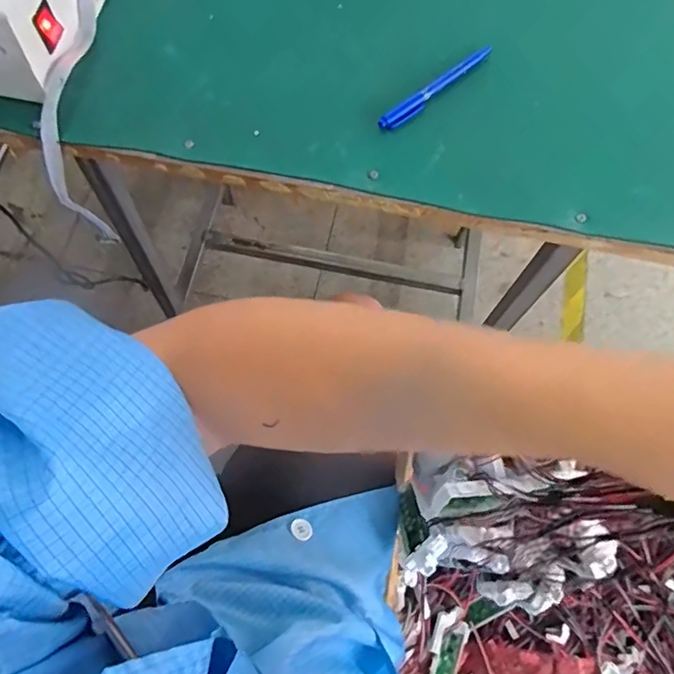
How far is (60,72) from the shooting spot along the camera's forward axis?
450 millimetres

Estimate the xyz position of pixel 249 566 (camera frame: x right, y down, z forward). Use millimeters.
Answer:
(-73, 192, 438)

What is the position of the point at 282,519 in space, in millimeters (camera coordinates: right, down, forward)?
(-49, 162, 472)

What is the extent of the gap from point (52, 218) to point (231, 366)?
112.8 cm

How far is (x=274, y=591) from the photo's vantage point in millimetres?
433

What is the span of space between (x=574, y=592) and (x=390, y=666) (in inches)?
18.03

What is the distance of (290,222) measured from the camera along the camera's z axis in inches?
49.41

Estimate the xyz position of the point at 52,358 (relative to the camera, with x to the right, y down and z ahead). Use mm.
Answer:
(-116, 9, 212)

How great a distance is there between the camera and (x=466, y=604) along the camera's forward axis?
31.45 inches

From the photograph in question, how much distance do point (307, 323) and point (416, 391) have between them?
0.197ft

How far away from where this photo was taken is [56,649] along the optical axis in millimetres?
198

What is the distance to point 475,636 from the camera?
79.1cm

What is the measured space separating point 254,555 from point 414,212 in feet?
1.029

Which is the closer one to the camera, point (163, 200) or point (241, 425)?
point (241, 425)

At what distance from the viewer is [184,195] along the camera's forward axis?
4.158 ft

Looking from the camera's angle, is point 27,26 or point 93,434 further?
point 27,26

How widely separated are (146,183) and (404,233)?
60.8 cm

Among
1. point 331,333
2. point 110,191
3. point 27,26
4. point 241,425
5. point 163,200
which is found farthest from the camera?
point 163,200

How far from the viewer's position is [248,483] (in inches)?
18.53

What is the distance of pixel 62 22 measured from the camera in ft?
1.457

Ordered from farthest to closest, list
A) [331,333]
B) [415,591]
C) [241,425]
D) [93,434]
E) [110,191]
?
[415,591], [110,191], [241,425], [331,333], [93,434]

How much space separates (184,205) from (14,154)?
1.195ft
